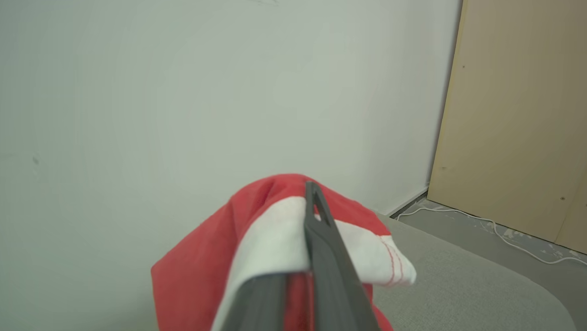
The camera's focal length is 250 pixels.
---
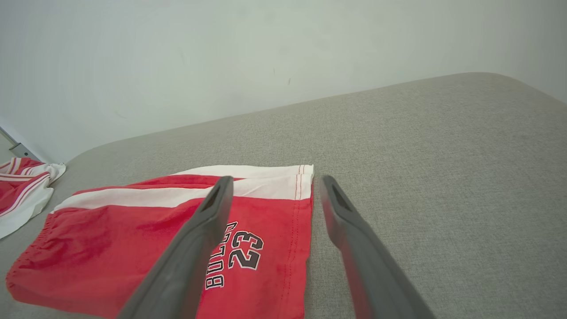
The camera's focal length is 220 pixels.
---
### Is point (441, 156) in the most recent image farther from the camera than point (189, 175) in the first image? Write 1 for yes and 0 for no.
0

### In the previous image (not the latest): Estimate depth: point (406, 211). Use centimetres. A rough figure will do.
137 centimetres.

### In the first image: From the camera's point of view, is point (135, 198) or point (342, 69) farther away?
Point (342, 69).

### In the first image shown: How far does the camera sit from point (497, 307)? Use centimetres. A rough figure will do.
38 centimetres.

